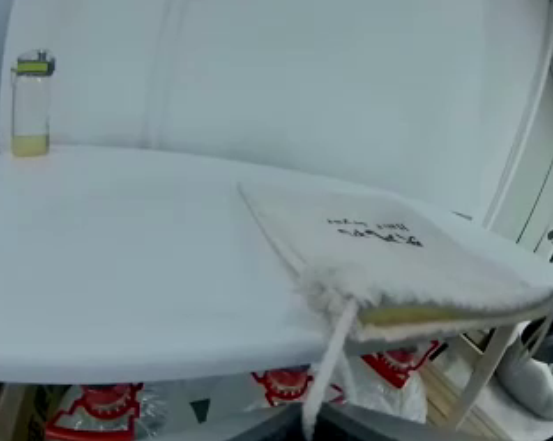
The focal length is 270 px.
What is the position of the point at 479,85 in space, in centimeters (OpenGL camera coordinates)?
(92.4, 68.9, -102.5)

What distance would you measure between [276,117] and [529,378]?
2.216m

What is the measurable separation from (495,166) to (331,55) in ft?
4.421

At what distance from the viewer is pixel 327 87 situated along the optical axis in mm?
757

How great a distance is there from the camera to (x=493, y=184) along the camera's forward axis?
55.76 inches

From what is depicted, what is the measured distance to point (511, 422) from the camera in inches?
40.27

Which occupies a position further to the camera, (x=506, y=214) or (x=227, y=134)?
(x=506, y=214)

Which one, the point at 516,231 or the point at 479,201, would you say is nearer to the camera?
the point at 479,201

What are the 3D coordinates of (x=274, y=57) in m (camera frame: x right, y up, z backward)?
(-0.012, 0.431, -0.674)

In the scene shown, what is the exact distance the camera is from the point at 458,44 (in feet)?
2.900

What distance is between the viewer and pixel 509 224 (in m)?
2.141

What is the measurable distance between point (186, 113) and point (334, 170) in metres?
0.476

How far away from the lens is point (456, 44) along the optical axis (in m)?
0.882

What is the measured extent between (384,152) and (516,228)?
264.7 cm

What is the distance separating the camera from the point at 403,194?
3.467 feet

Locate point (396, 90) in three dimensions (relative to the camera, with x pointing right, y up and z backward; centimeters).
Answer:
(40.1, 46.7, -85.5)

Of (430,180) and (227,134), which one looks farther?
(430,180)

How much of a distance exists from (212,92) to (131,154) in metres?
0.255

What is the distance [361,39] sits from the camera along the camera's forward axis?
73.8 cm

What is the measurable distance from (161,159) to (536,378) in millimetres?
2369

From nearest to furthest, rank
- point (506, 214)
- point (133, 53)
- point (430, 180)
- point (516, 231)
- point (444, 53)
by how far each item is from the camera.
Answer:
point (133, 53), point (444, 53), point (430, 180), point (506, 214), point (516, 231)

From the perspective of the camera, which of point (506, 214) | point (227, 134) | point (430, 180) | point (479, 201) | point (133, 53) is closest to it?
point (133, 53)

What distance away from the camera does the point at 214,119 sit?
2.213ft
